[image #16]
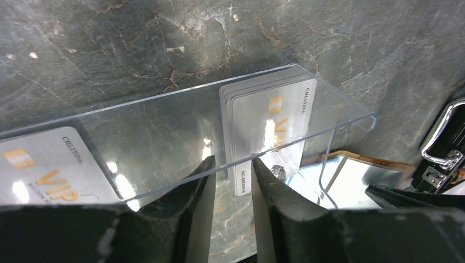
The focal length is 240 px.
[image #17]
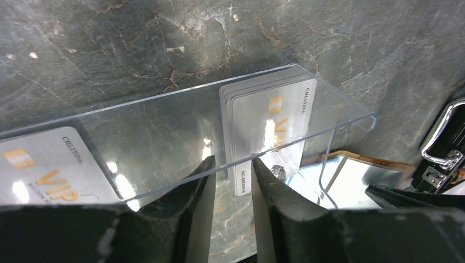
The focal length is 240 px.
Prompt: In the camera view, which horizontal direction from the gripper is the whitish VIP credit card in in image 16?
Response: left

